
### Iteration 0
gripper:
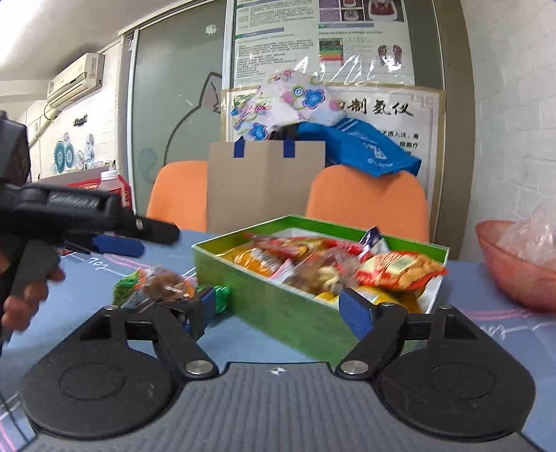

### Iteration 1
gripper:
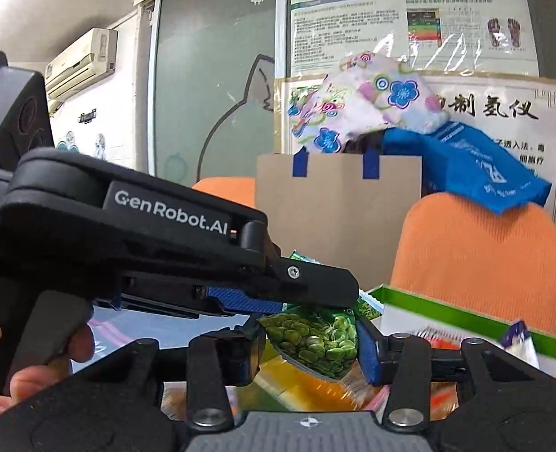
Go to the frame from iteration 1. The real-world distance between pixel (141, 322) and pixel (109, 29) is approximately 1.681 metres.
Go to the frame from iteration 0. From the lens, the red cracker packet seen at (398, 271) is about 0.220 metres away.
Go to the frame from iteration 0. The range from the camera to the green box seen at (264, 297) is 0.234 metres.
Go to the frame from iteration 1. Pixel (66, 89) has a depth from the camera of 1.555 metres.
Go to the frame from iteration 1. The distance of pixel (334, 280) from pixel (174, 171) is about 1.329 metres.
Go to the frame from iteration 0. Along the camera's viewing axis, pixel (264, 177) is 0.832 metres out.
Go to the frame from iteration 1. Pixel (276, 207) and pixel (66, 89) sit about 1.644 metres from each other.
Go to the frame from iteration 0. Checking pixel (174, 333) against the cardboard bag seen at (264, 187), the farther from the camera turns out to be the cardboard bag seen at (264, 187).
